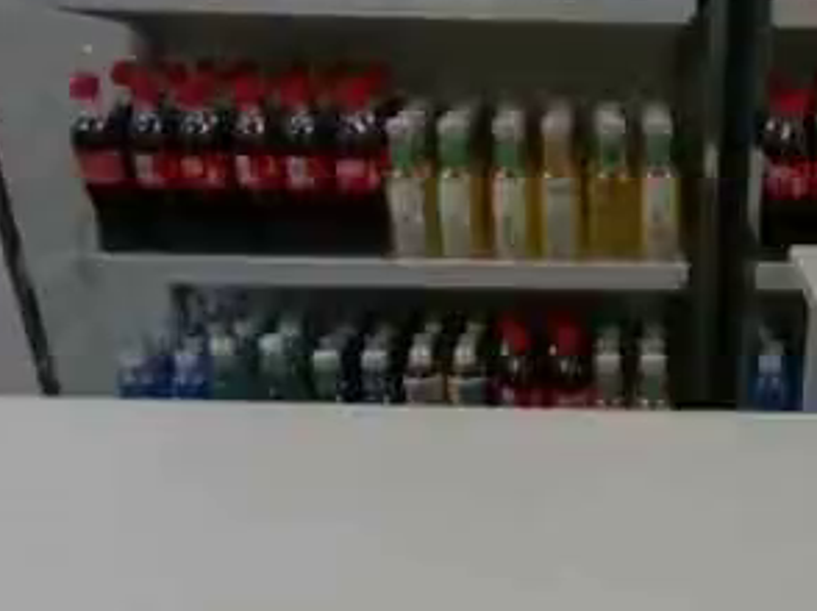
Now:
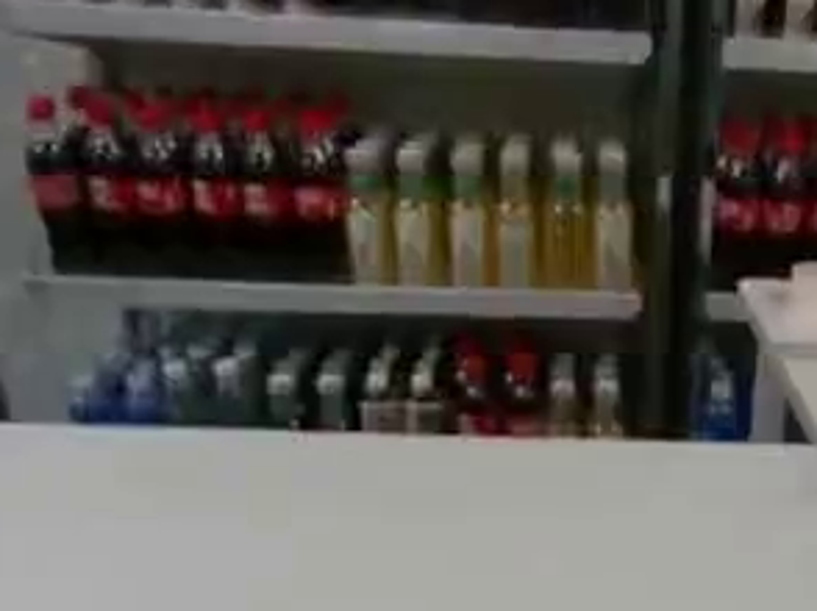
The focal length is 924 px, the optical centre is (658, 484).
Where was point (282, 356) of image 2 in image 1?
[326, 332]
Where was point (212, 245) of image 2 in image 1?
[258, 221]
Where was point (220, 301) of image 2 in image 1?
[266, 277]
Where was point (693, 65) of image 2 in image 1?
[740, 24]
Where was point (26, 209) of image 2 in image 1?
[73, 188]
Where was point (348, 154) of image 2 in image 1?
[389, 125]
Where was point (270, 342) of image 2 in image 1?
[315, 318]
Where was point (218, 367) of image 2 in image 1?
[263, 344]
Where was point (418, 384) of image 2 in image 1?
[461, 359]
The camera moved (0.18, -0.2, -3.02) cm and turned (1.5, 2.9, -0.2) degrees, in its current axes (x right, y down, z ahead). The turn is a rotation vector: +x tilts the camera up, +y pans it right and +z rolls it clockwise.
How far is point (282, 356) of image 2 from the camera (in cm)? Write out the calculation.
Same point in image 1: (326, 332)
Lens distortion: small
With the camera's turn undone = (326, 332) rotated by (-1.5, -2.9, 0.2) degrees = (274, 353)
Shift in x = 274 - 282 = -8 px, too small to triangulate
Depth: about 152.9 cm
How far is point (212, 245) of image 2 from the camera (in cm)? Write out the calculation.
Same point in image 1: (258, 221)
Lens distortion: small
With the camera's turn undone = (258, 221) rotated by (-1.5, -2.9, 0.2) degrees = (205, 240)
Shift in x = 205 - 212 = -7 px, too small to triangulate
Depth: about 135.8 cm
